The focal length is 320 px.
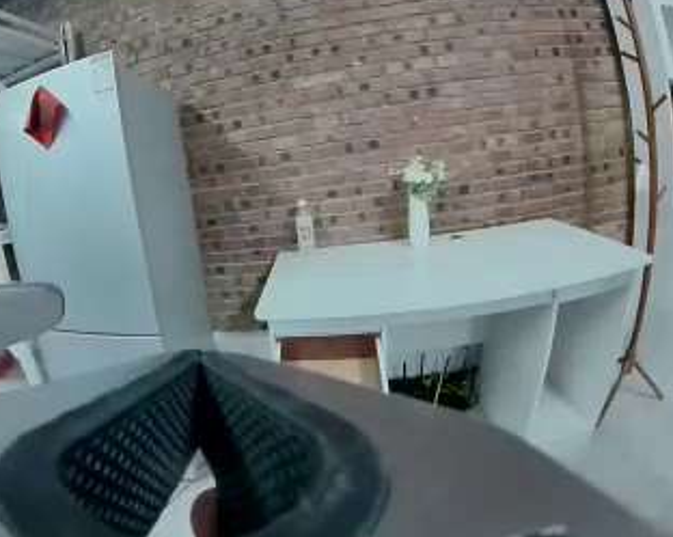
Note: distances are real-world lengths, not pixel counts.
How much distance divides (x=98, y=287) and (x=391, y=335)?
1.137 meters

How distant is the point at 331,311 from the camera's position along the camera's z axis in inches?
34.64

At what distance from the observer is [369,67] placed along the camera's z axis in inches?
47.04

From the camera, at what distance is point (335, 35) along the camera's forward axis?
1.134m

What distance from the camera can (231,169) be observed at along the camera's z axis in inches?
49.91

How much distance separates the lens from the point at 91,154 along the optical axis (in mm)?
646

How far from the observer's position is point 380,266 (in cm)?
117.0

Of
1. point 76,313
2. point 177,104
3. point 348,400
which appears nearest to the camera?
point 348,400

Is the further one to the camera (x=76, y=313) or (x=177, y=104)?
(x=177, y=104)

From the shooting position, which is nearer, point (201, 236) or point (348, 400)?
point (348, 400)

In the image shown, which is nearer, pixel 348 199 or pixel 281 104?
pixel 281 104

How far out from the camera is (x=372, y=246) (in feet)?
4.504

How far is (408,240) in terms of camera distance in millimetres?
1411

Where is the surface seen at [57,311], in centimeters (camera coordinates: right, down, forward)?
(-12.5, 2.8, 11.7)

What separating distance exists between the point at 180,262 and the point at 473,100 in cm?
132.2

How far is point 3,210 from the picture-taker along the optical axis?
39.97 inches

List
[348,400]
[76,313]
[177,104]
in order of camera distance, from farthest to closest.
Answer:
[177,104]
[76,313]
[348,400]

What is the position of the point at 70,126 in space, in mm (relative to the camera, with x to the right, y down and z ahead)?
(-690, -363, 607)

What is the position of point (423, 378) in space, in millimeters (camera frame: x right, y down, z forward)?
(398, 486, 1554)

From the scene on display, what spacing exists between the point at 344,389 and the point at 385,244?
1304mm

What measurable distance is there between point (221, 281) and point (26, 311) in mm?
1382

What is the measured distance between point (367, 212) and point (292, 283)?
50.1cm

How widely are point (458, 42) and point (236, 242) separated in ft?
4.154
